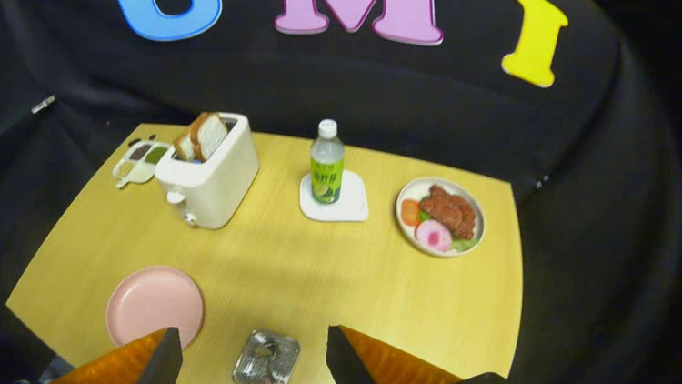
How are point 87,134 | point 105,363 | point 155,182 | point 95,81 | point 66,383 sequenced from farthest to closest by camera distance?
point 87,134 → point 95,81 → point 155,182 → point 105,363 → point 66,383

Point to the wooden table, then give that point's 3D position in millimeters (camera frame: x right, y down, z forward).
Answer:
[303, 273], at (-63, 165, 509)

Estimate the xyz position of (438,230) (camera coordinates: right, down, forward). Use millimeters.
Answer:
(200, 81, 574)

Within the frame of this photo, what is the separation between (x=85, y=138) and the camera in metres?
0.87

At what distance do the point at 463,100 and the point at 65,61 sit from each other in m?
1.22

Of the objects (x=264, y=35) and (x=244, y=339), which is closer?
(x=244, y=339)

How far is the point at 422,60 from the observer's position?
1.869 ft

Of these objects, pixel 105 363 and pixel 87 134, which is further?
pixel 87 134

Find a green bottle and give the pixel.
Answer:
[327, 164]

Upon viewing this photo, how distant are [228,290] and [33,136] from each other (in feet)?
3.39

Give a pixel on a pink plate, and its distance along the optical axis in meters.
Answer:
[155,305], 0.423 meters

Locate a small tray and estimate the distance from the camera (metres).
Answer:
[137, 161], 0.701 metres

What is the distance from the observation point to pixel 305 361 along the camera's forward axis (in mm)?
396

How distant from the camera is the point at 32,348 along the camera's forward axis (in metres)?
0.56

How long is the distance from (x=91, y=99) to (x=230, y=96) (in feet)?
1.99

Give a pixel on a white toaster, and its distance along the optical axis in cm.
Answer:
(210, 171), 46.5 cm

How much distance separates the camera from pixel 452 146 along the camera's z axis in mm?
741

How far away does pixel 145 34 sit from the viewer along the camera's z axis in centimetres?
53.7

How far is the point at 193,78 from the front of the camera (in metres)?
0.68

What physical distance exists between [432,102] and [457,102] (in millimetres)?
63

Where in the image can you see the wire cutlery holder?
(266, 358)

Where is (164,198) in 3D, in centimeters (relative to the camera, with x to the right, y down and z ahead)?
(-41.3, 1.1, 61.4)

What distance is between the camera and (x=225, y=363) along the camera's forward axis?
37.7 cm
